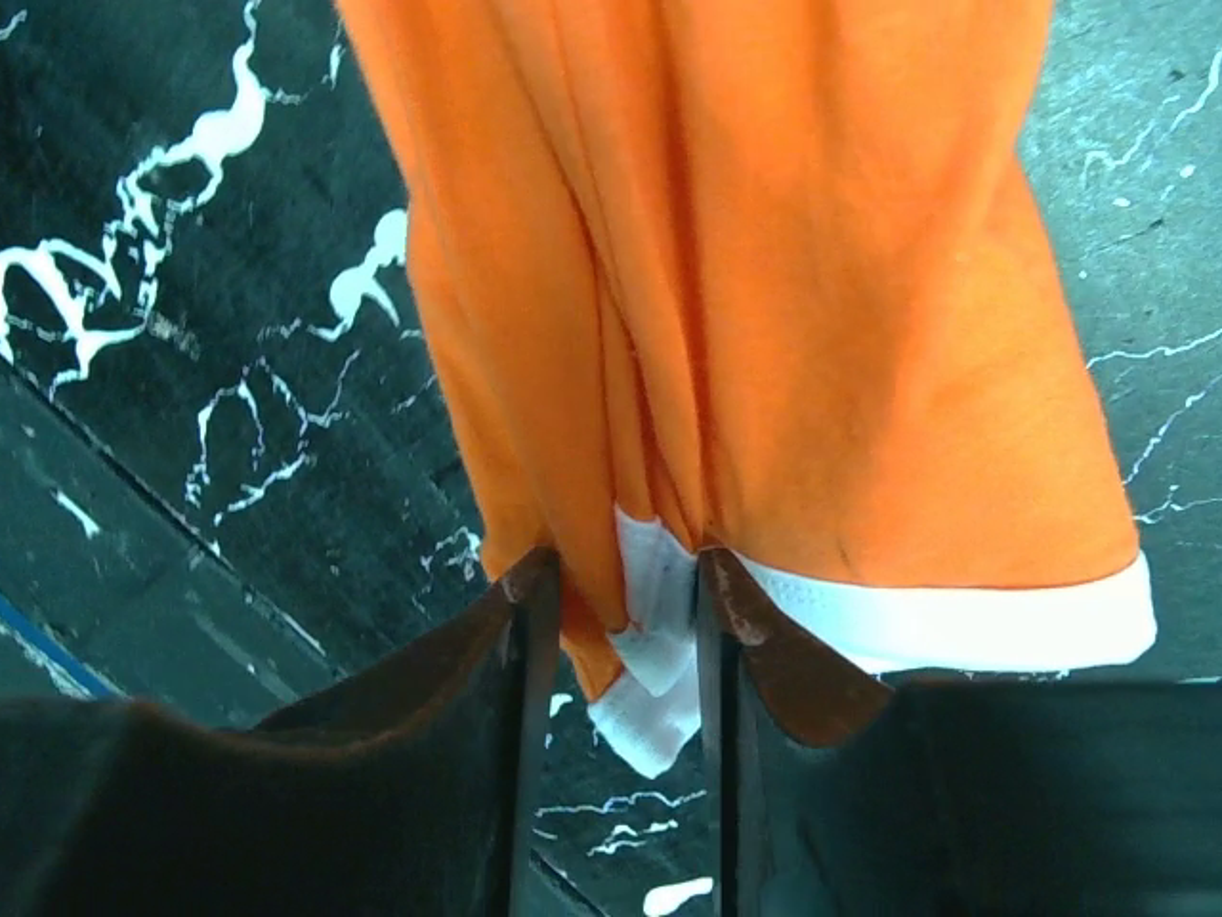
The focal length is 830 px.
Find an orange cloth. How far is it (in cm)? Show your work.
Position in the image: (776, 287)
Endpoints: (445, 395), (1062, 291)
Size in pixels = sqrt((1062 - 445)^2 + (395 - 291)^2) = 626 px
Actual size: about 10.4 cm
Depth = focal length * actual size / size in pixels = 830 * 10.4 / 626 = 13.8 cm
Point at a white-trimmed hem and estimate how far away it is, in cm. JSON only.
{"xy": [659, 640], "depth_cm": 15.4}
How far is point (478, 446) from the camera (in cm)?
14.9
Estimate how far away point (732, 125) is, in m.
0.118
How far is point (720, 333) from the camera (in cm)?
13.1
